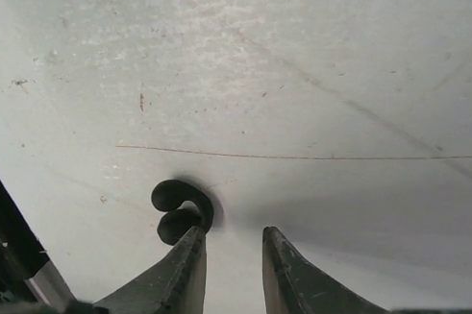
> Estimate the left/right move needed to align the gripper with the small dark earbud at <172, 193>.
[A] 2.3 cm right
[B] 2.3 cm left
[B] 2.3 cm left
> How far should I advance the hand so its fingertips are level with the small dark earbud at <172, 193> (cm)?
1.6 cm
